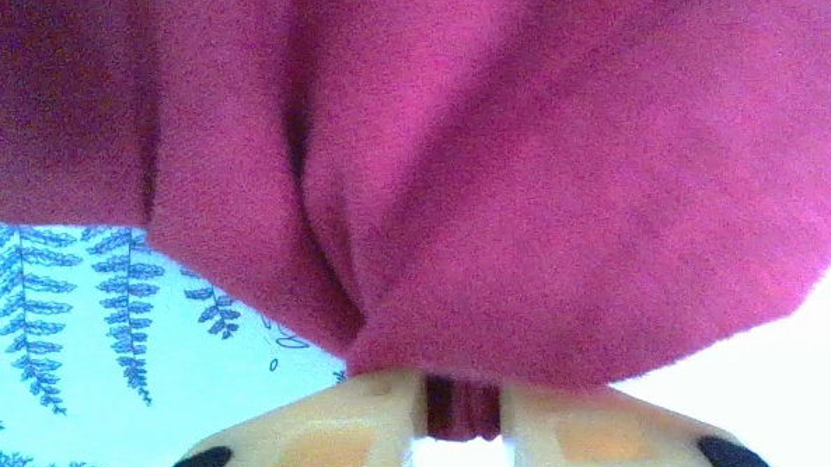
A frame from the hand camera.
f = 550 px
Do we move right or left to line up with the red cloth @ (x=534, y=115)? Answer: Right
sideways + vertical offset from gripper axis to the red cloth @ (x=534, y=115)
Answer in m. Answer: Right: 0.014 metres; up: 0.038 metres
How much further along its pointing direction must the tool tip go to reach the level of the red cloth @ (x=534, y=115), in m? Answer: 0.030 metres
